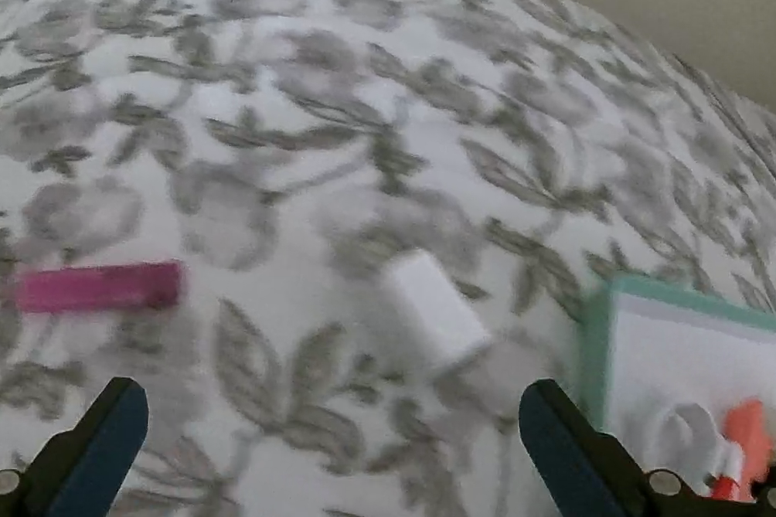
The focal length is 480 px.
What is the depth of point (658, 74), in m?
0.318
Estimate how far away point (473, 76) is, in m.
0.280
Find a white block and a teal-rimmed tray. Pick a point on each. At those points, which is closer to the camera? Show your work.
White block: at (433, 313), depth ≈ 16.5 cm
Teal-rimmed tray: at (719, 313), depth ≈ 19.6 cm
Comparison: 16.5 < 19.6
Closer: white block
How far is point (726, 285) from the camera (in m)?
0.232
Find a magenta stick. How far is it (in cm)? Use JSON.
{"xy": [101, 287], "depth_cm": 18.9}
